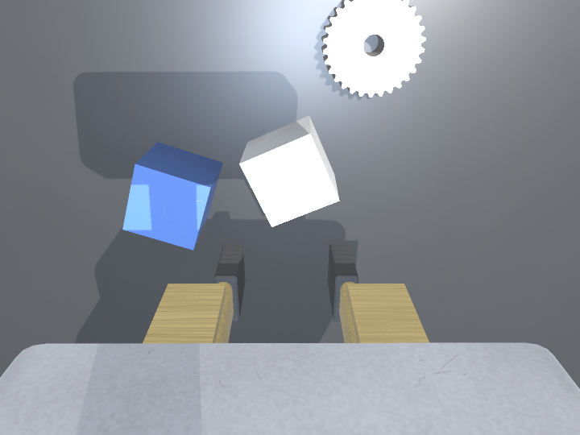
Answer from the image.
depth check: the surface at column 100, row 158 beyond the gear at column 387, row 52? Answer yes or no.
yes
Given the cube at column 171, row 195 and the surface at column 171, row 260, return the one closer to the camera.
cube at column 171, row 195
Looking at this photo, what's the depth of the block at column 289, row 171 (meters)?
0.167
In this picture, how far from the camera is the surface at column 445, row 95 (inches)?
7.2
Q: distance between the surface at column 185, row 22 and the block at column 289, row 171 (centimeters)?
7.1
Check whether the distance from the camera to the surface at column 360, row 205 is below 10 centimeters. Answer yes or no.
no
